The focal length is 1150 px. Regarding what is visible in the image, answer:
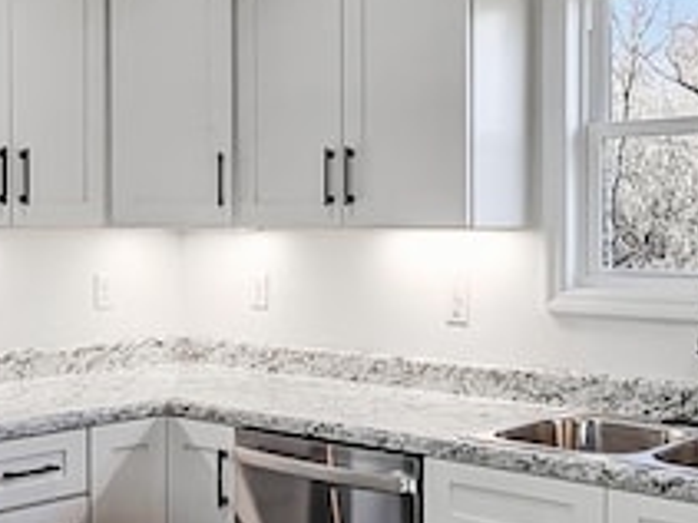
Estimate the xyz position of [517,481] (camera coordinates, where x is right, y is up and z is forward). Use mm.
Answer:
(347, -458, 2425)

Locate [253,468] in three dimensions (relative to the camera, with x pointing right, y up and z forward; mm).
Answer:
(-245, -519, 2872)

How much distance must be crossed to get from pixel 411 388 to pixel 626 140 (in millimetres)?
900

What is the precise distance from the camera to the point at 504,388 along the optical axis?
10.2 ft

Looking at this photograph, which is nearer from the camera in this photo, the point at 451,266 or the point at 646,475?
the point at 646,475

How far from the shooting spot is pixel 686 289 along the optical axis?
289cm

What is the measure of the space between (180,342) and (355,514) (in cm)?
133

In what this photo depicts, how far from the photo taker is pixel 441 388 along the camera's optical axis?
3.23m

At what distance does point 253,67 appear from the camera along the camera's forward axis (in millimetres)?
3284

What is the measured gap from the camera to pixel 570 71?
9.91 feet

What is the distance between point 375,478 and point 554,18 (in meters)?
1.28

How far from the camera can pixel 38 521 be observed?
2807 millimetres

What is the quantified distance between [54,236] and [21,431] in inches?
35.9

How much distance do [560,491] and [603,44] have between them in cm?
125

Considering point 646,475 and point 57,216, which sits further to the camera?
point 57,216

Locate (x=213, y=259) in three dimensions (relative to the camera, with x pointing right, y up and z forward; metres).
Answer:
(-0.45, 0.01, 3.78)

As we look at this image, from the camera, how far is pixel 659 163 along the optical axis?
9.76ft

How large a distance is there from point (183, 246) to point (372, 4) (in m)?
1.21

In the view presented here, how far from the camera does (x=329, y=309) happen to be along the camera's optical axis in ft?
11.5

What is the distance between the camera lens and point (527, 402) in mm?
3051
